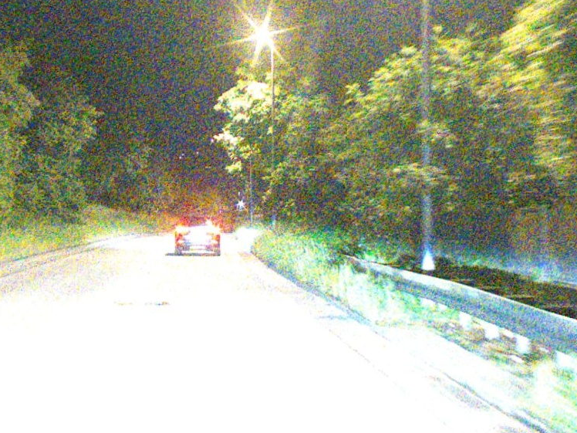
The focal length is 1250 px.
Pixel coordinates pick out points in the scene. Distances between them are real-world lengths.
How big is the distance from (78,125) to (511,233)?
1475 inches

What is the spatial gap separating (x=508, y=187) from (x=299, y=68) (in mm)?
33654

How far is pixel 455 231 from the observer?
67.0ft

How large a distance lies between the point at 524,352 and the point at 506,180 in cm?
530

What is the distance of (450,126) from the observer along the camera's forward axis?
17.3 meters

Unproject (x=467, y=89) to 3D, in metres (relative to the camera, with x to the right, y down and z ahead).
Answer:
(2.38, -1.61, 16.72)

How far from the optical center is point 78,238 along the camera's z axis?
180 ft

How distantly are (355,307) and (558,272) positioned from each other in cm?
481

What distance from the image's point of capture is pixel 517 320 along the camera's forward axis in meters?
12.0

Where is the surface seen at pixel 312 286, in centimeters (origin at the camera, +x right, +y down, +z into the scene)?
(49, 138, 2557)

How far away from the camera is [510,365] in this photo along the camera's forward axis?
11995mm

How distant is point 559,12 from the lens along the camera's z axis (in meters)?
7.93

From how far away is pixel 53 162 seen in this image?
172 feet

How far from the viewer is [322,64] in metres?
53.6

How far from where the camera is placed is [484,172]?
18521 mm

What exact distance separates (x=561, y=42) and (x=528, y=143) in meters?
9.43

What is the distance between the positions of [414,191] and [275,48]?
34661 millimetres

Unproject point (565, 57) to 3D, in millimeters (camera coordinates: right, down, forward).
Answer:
(1680, -924, 7689)
